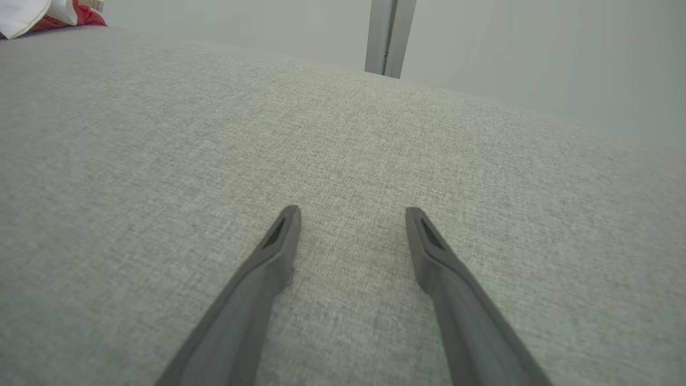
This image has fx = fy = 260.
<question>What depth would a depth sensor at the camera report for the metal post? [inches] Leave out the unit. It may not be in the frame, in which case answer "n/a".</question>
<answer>19.7</answer>
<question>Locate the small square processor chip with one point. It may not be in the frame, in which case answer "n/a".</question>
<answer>n/a</answer>
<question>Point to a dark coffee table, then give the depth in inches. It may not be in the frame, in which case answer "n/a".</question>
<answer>n/a</answer>
